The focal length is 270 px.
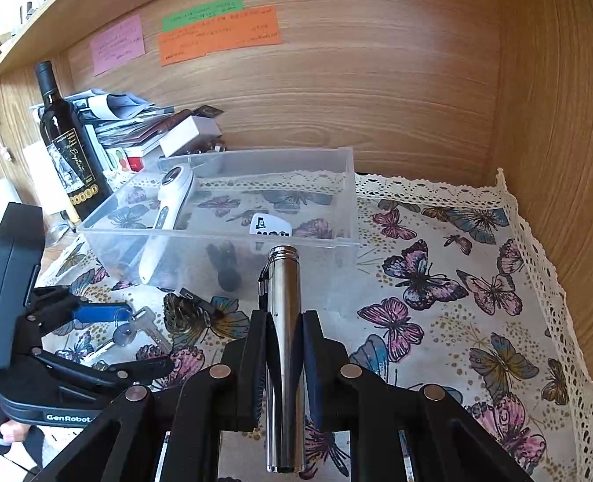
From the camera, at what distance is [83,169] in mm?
301

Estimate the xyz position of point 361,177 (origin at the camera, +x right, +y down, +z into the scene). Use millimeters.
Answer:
(84, -82, 337)

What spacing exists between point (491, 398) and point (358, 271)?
0.157 m

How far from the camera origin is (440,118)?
0.323m

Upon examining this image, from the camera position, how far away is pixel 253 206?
0.334 meters

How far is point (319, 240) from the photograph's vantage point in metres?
0.166

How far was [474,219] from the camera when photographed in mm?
276

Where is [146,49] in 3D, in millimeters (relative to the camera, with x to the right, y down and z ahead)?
(-249, -334, 327)

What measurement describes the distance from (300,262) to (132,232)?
133 mm

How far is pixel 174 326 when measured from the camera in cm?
19.6

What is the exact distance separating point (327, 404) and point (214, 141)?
41.8 centimetres

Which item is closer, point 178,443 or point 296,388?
point 178,443

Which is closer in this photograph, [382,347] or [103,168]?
[382,347]

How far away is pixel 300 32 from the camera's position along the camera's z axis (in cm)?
29.3

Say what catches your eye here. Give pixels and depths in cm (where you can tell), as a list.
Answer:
- lace-edged butterfly cloth [486,314]
- silver metal flashlight [283,336]: 10.4 cm
- dark wine bottle [68,151]: 27.1 cm

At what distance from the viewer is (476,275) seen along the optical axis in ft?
0.725

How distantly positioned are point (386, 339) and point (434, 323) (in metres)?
0.045
